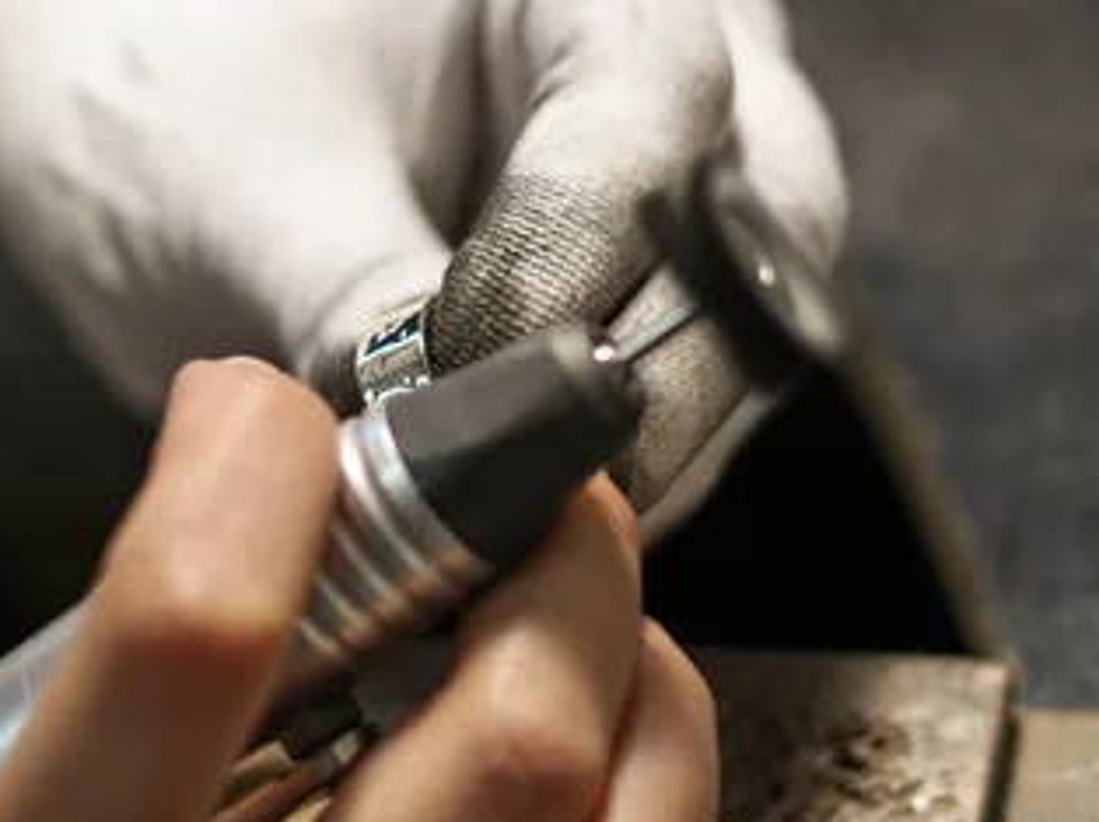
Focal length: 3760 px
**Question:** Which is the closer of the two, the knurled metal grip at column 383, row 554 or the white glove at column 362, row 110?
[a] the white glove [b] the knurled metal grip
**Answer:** [b] the knurled metal grip

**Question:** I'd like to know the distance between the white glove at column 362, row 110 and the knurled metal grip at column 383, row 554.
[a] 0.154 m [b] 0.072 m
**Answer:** [a] 0.154 m

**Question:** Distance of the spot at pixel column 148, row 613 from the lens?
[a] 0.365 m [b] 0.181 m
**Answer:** [a] 0.365 m

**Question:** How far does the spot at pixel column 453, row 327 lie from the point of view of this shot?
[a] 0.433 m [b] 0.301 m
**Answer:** [a] 0.433 m

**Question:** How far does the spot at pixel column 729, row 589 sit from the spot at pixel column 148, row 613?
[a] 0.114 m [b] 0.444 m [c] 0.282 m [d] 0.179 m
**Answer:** [d] 0.179 m

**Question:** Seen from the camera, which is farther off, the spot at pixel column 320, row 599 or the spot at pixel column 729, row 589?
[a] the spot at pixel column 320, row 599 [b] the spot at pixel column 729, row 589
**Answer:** [b] the spot at pixel column 729, row 589

